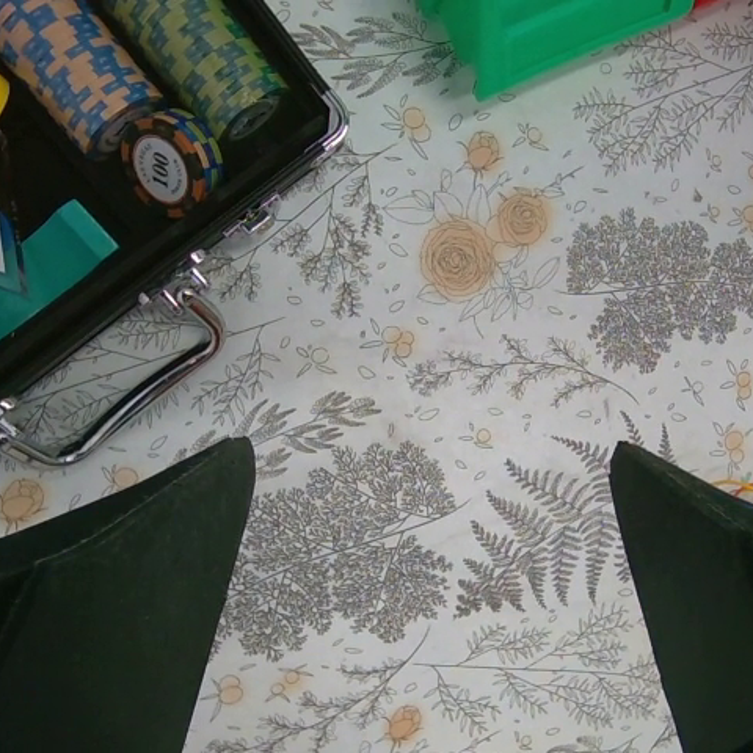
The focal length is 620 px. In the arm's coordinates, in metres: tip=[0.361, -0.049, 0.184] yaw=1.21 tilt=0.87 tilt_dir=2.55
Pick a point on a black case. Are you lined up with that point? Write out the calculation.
Black case: at (305, 132)
Going straight down, the gripper lands at: (351, 404)
Gap right in the picture ~ -0.024 m
Gap up in the picture ~ 0.116 m
Picture right, in the arm's axes = (cos(yaw), sin(yaw)) = (cos(1.21), sin(1.21)) = (0.353, 0.936)
Picture up, in the arm's axes = (-sin(yaw), cos(yaw)) = (-0.936, 0.353)
Move = gap right * picture right + gap up * picture up = -0.024 * (0.353, 0.936) + 0.116 * (-0.936, 0.353) = (-0.117, 0.018) m
Goal = tip + move = (0.361, -0.049) + (-0.117, 0.018) = (0.244, -0.031) m
Length of the move = sqrt((-0.117)**2 + 0.018**2) = 0.118 m
Lined up (within 0.02 m)? 0.118 >= 0.02, so no
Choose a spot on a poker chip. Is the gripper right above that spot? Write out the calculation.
Poker chip: at (173, 160)
Going straight down, the gripper lands at: (351, 404)
Gap right in the picture ~ -0.076 m
Gap up in the picture ~ 0.103 m
Picture right, in the arm's axes = (cos(yaw), sin(yaw)) = (cos(1.21), sin(1.21)) = (0.353, 0.936)
Picture up, in the arm's axes = (-sin(yaw), cos(yaw)) = (-0.936, 0.353)
Move = gap right * picture right + gap up * picture up = -0.076 * (0.353, 0.936) + 0.103 * (-0.936, 0.353) = (-0.123, -0.035) m
Goal = tip + move = (0.361, -0.049) + (-0.123, -0.035) = (0.238, -0.084) m
Length of the move = sqrt((-0.123)**2 + (-0.035)**2) = 0.128 m
Lined up (within 0.02 m)? 0.128 >= 0.02, so no
